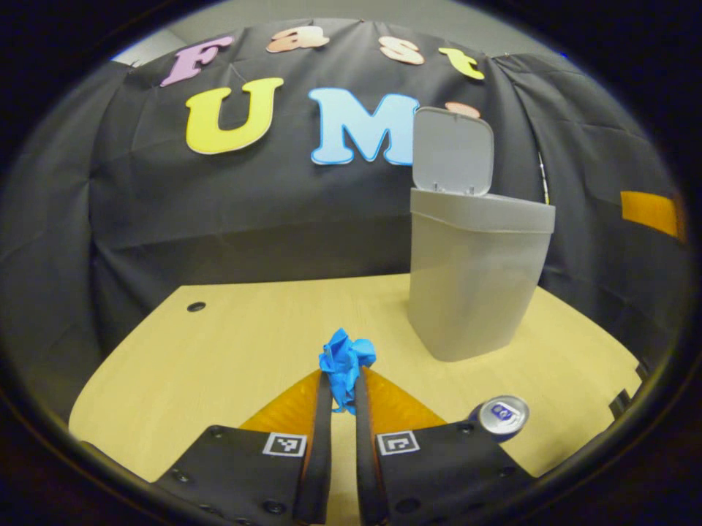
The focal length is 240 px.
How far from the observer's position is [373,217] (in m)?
0.722

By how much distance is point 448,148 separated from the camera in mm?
416

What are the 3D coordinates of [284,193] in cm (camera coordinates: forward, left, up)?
(64.4, 19.6, 23.7)

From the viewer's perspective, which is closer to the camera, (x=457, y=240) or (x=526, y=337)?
(x=457, y=240)

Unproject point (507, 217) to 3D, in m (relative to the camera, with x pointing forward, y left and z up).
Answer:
(0.261, -0.214, 0.072)

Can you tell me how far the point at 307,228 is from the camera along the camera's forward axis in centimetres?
69.8

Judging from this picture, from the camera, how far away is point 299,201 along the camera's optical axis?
0.662 metres

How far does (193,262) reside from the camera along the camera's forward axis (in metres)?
0.661

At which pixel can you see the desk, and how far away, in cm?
[221,350], 38.5 cm

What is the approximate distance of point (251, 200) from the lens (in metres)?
0.632

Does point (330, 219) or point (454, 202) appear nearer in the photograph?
point (454, 202)

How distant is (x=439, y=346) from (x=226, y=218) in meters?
0.683

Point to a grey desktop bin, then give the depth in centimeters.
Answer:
(474,281), 29.3 centimeters

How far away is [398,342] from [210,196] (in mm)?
687

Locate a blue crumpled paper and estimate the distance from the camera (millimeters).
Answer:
(346,364), 126 millimeters

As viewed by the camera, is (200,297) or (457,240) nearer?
(457,240)

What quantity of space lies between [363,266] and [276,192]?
1.271 feet

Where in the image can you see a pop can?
(501, 417)

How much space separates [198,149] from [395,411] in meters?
0.824

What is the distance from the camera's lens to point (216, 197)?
1.982 ft

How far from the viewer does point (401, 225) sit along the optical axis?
748 mm
